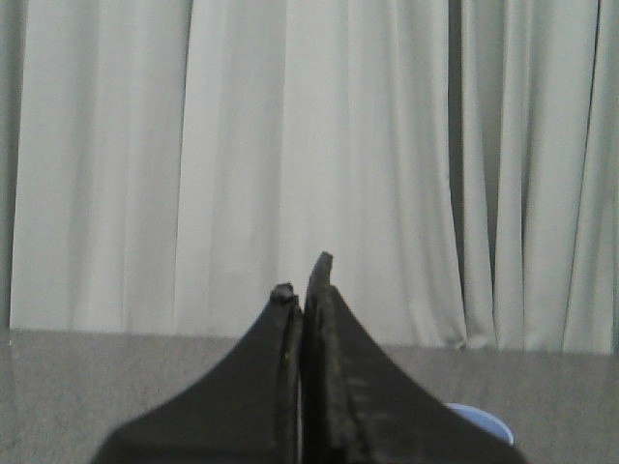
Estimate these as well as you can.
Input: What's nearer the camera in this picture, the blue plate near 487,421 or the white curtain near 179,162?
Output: the blue plate
